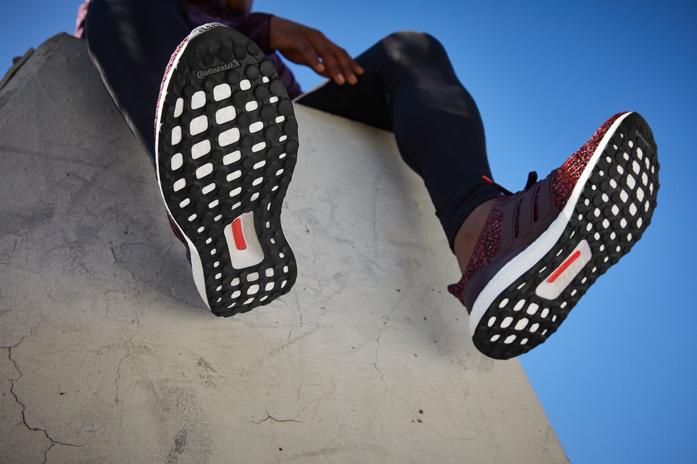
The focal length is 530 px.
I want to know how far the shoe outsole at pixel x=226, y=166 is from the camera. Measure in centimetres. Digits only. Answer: 51.7
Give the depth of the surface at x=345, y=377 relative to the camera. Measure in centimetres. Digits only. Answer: 65.5
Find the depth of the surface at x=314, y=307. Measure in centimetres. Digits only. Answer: 71.4
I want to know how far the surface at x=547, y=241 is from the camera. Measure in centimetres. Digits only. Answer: 59.2
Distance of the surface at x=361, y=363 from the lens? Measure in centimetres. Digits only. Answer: 68.0
